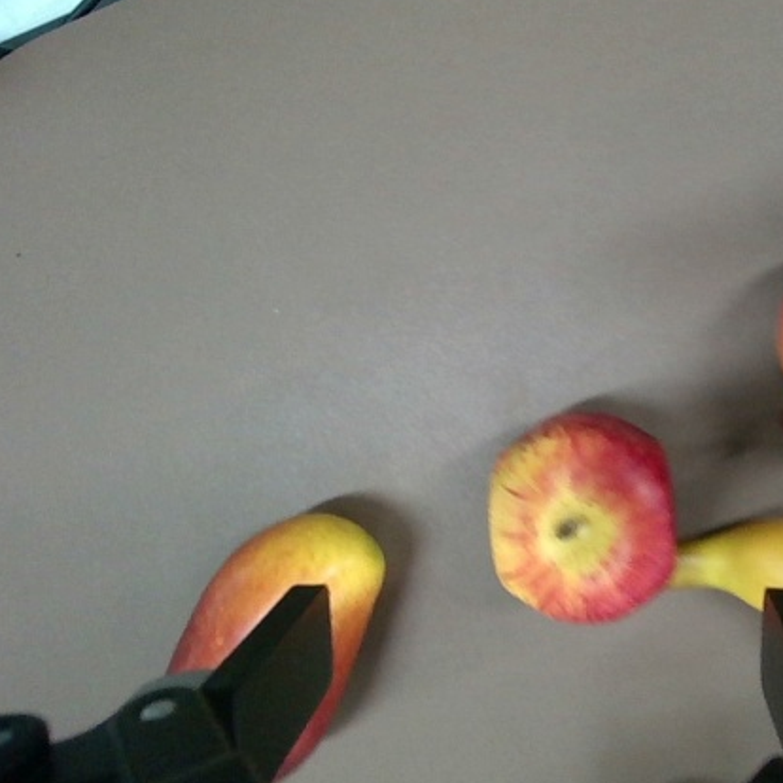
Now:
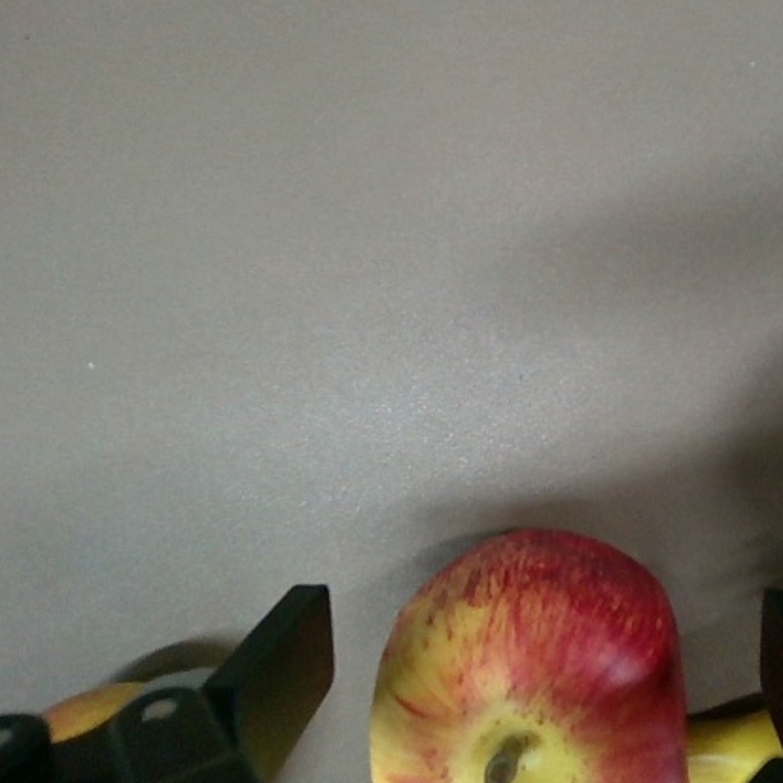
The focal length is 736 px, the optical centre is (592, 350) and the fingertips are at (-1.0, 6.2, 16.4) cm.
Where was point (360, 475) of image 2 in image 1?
[460, 383]
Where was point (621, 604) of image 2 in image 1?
[637, 441]
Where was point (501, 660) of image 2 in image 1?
[566, 466]
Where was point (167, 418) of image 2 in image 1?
[327, 346]
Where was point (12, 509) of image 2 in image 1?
[222, 408]
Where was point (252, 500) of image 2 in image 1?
[386, 400]
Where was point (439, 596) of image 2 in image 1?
[525, 439]
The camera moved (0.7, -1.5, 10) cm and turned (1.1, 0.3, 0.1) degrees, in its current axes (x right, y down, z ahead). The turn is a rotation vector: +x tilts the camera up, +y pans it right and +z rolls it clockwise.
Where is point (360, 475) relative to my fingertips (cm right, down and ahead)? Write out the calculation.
In image 1: (460, 383)
Lens distortion: small
Corrected for the turn = (460, 383) rotated by (-1.1, -0.3, -0.1) degrees = (456, 397)
Shift in x = 456 - 360 = 96 px
Pixels from centre = 456 - 592 = -136 px
Depth = (focal length * move right - pixels from centre * move ahead) / shift = (736 * 0.7 - (-136) * 10) / 96 = (515.2 - (-1360)) / 96 = 1875.2 / 96 = 19.5 cm
Right of the camera = (x - centre x) * depth / focal length = (360 - 592) * 19.5 / 736 = -6.1 cm
Down from the camera = (y - centre y) * depth / focal length = (475 - 350) * 19.5 / 736 = 3.3 cm
From the fingertips = (right, down, depth) - fingertips = (-6.1, 3.3, 19.5) - (-1.0, 6.2, 16.4) = (-5.1, -2.9, 3.1) cm
Would closing now pinch that exact spot? no
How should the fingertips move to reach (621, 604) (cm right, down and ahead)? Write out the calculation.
In image 1: (637, 441)
Lens distortion: small
Corrected for the turn = (637, 441) rotated by (-1.1, -0.3, -0.1) degrees = (633, 455)
Shift in y = 455 - 604 = -149 px
Pixels from centre = 455 - 350 = 105 px
Depth = (focal length * move down - pixels from centre * move ahead) / shift = (736 * (-1.5) - 105 * 10) / (-149) = (-1104 - 1050) / (-149) = -2154 / (-149) = 14.5 cm
Right of the camera = (x - centre x) * depth / focal length = (621 - 592) * 14.5 / 736 = 0.6 cm
Down from the camera = (y - centre y) * depth / focal length = (604 - 350) * 14.5 / 736 = 5.0 cm
From the fingertips = (right, down, depth) - fingertips = (0.6, 5.0, 14.5) - (-1.0, 6.2, 16.4) = (1.6, -1.2, -1.9) cm
Would closing now pinch that exact spot? maybe
